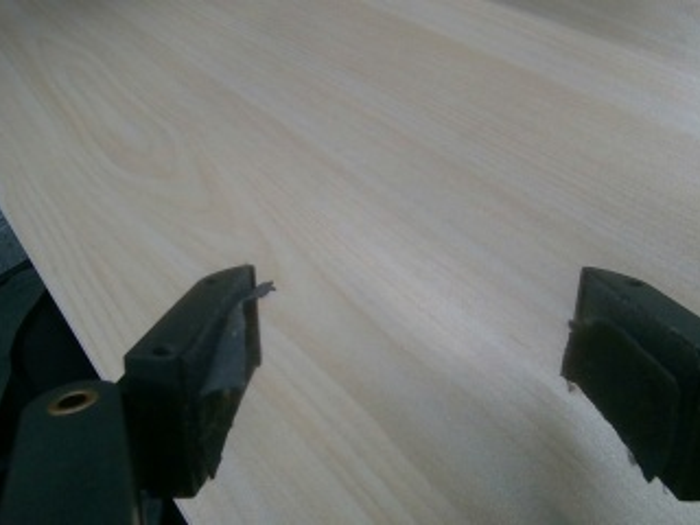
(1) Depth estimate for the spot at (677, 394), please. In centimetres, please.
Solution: approx. 6.7 centimetres
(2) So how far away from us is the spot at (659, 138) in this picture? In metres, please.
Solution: approx. 0.156 metres
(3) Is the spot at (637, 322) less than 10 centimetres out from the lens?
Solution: yes
